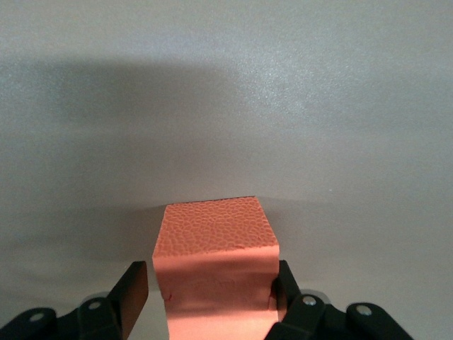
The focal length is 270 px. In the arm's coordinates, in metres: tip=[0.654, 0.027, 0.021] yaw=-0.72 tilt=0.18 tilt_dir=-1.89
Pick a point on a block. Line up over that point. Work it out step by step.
Block: at (216, 253)
Where the gripper would land: (210, 270)
Offset right in the picture ≈ 0.003 m
Offset up in the picture ≈ 0.029 m
Picture right, in the arm's axes = (cos(yaw), sin(yaw)) = (cos(-0.72), sin(-0.72)) = (0.752, -0.659)
Picture up, in the arm's axes = (-sin(yaw), cos(yaw)) = (0.659, 0.752)
Move = offset right · picture right + offset up · picture up = 0.003 · (0.752, -0.659) + 0.029 · (0.659, 0.752) = (0.021, 0.020) m
Goal = tip + move = (0.654, 0.027) + (0.021, 0.020) = (0.675, 0.047) m
Length of the move = √(0.021² + 0.020²) = 0.029 m
Lined up already (within 0.02 m)? 0.029 ≥ 0.02, so no
